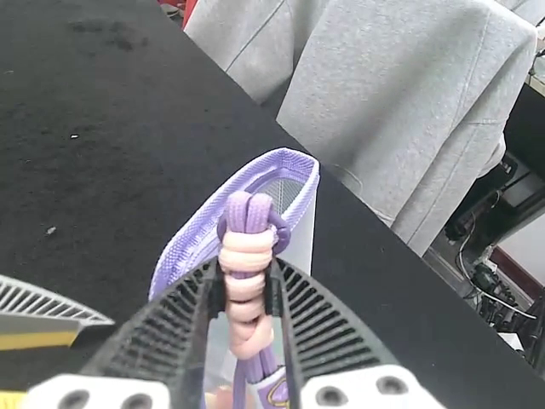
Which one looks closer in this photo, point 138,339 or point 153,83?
point 138,339

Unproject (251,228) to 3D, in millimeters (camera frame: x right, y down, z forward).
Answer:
(-5, 9, 126)

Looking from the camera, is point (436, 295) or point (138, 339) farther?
point (436, 295)

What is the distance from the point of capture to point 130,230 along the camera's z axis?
350 mm

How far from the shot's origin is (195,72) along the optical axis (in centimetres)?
52.0

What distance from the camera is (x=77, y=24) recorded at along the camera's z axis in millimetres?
494

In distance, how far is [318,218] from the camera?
439 mm

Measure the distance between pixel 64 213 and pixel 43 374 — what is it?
0.436 ft

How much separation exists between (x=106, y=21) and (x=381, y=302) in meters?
0.494

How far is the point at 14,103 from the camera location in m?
0.388

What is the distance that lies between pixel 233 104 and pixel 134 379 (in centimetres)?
46.3

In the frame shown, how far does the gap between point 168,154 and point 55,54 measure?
0.611 ft

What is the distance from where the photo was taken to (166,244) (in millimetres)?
354

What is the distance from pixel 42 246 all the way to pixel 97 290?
5.9cm

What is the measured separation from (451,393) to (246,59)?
485 mm

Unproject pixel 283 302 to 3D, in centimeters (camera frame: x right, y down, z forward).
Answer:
(0.5, 2.8, 10.6)

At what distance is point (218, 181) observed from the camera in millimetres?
422

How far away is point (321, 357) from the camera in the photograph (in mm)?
87

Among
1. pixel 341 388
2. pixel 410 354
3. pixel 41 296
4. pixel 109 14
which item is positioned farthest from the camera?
pixel 109 14

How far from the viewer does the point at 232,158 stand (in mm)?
450

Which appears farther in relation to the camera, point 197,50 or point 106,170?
point 197,50

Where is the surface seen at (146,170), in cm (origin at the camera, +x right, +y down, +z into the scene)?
(-12.4, -3.2, 39.6)

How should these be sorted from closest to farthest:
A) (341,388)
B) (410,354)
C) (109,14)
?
(341,388), (410,354), (109,14)
